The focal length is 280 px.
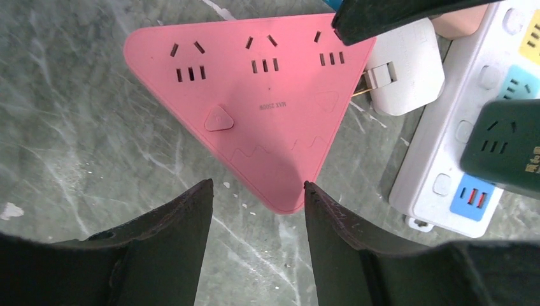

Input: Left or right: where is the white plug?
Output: Right
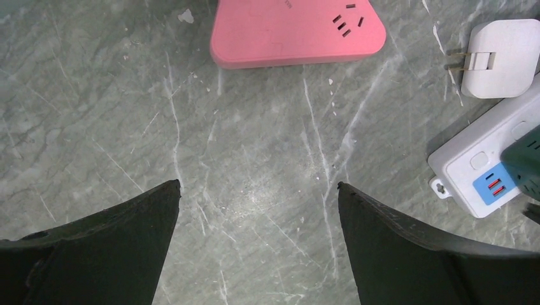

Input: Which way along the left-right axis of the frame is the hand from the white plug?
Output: Left
